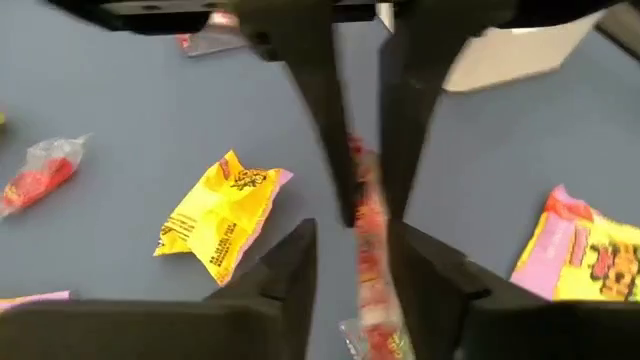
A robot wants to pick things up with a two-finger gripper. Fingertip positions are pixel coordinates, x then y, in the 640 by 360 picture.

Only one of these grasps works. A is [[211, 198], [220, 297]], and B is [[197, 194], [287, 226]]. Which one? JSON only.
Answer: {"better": "B", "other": "finger_hits_object"}

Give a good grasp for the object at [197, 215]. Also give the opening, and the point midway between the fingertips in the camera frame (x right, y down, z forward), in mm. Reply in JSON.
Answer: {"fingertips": [[198, 280], [305, 176]], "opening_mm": 89, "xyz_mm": [-40, 25, 196]}

